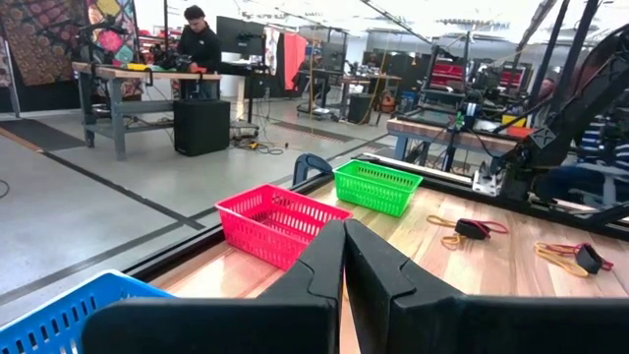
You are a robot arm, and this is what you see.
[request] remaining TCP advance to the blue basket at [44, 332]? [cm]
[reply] 7.7 centimetres
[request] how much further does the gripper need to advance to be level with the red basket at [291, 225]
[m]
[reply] 0.328 metres
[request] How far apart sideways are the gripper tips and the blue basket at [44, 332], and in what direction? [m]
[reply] left: 0.204 metres
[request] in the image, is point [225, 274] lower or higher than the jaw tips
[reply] lower
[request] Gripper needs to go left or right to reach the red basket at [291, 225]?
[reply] left
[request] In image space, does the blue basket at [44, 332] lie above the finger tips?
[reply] no
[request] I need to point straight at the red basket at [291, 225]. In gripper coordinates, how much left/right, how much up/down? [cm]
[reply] left: 4.9 centimetres / down: 17.2 centimetres
